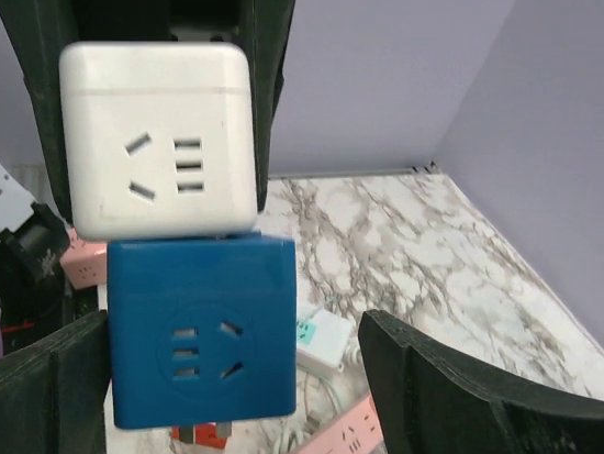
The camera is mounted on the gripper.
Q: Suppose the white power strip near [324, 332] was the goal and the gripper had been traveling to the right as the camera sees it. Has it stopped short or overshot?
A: Stopped short.
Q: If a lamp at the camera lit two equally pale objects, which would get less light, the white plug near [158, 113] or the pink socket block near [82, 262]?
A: The pink socket block.
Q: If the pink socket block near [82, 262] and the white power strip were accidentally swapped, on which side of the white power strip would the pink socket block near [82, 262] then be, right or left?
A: Right.
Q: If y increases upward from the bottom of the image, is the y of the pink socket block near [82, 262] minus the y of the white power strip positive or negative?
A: Positive.
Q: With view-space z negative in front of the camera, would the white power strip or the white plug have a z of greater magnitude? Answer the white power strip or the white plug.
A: The white power strip.
